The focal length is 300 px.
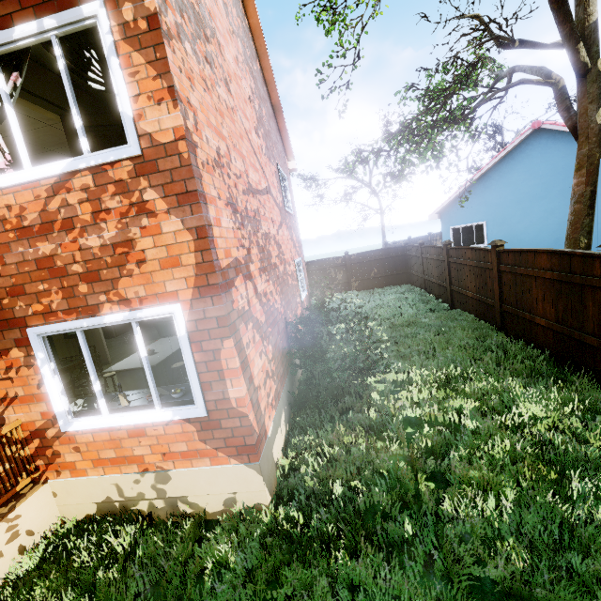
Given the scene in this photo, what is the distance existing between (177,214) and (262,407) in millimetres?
2699

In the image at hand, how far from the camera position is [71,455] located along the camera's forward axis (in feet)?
13.1

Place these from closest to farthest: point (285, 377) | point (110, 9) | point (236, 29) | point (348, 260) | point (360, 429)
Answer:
point (110, 9), point (360, 429), point (285, 377), point (236, 29), point (348, 260)

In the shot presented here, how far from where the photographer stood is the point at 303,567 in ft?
10.1

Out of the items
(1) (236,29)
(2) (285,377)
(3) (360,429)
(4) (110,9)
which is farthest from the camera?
(1) (236,29)

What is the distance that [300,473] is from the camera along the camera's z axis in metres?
4.10

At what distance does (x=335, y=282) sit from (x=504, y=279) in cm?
1082

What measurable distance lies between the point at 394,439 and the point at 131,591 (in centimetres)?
358

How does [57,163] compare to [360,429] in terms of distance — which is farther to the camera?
[360,429]

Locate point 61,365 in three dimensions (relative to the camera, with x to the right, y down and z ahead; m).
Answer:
(-6.90, 1.89, 8.68)

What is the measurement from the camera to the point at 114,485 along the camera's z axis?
4.00 m

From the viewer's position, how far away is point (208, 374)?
11.6 feet

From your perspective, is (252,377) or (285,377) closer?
(252,377)

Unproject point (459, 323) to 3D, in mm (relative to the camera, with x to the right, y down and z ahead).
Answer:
(4701, 679, 8875)

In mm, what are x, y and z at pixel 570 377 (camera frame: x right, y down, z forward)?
(4952, 1404, 5512)

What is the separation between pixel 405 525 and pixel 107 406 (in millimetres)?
3949

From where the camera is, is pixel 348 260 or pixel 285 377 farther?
pixel 348 260

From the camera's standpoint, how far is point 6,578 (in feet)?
11.2

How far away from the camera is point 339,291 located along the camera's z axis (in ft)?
59.1

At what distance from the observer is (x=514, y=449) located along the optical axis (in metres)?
3.97

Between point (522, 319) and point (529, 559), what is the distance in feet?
18.2

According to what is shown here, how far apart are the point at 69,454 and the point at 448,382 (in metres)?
6.30

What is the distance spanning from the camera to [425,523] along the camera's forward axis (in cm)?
312
